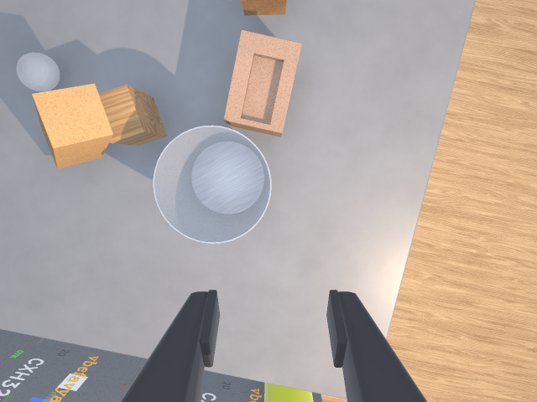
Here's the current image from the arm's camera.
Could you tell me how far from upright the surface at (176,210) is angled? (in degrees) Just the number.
2
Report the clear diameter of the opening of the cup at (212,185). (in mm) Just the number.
98
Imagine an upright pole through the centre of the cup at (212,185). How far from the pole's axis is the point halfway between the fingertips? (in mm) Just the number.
53
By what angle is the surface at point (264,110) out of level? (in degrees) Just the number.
0
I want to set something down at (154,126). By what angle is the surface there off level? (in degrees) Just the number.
90
